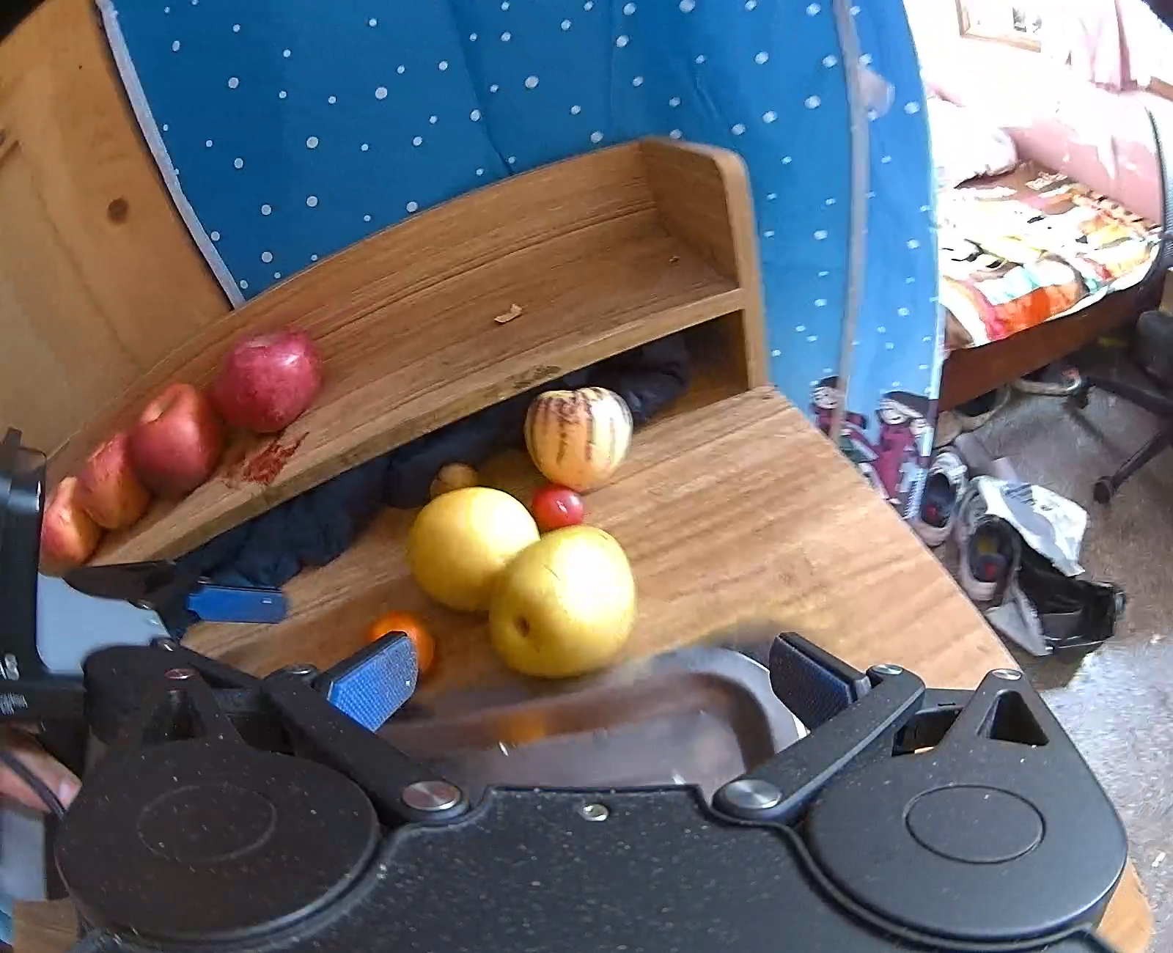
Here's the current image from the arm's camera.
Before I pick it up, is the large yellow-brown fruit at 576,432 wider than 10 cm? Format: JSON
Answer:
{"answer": false}
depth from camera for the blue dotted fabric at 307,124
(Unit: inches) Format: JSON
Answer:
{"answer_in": 8.8}
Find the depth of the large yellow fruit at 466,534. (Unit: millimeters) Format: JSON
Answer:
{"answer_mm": 223}
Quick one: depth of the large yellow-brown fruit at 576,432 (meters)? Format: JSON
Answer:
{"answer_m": 0.257}
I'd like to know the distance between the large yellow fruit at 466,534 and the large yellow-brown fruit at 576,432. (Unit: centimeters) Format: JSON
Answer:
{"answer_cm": 7.3}
